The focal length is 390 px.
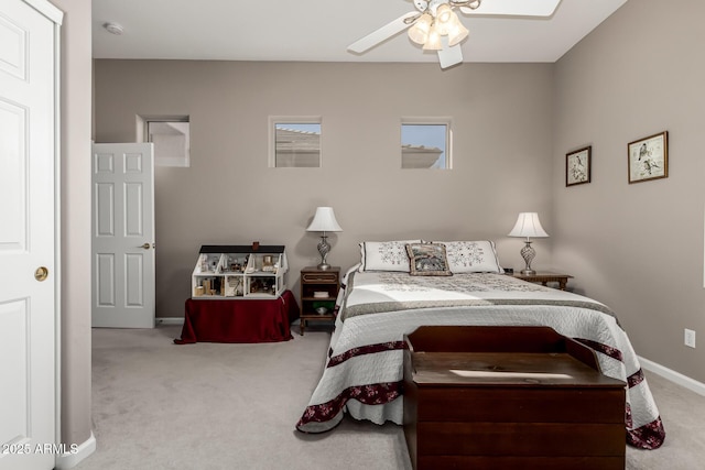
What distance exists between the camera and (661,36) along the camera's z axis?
9.17 ft

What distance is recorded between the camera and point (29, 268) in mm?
1513

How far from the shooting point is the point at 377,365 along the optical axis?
206cm

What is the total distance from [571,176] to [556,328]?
2.40 meters

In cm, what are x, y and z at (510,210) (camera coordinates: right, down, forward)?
(173, -26, 425)

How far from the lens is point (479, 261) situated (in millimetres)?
3625

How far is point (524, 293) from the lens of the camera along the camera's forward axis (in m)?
2.39

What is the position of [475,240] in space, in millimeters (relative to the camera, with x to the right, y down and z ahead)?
(1343, 60, 4254)

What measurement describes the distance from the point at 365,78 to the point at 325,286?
2.28m

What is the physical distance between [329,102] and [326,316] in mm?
2272

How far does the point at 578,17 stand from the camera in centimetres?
334

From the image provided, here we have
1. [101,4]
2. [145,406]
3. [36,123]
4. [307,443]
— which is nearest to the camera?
[36,123]

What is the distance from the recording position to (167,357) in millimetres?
3162

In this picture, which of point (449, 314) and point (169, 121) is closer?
point (449, 314)

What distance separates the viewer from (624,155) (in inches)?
125

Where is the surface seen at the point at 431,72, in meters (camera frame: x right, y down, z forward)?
(0.86, -1.77, 4.23)

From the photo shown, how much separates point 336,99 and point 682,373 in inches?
148

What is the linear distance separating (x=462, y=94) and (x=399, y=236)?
1.69 metres

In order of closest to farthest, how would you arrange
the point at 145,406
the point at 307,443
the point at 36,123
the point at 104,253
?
the point at 36,123, the point at 307,443, the point at 145,406, the point at 104,253

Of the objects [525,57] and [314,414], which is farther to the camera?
[525,57]

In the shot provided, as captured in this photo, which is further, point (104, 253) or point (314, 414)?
point (104, 253)

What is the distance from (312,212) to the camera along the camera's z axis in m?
4.23

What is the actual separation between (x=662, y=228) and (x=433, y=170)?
6.84 feet
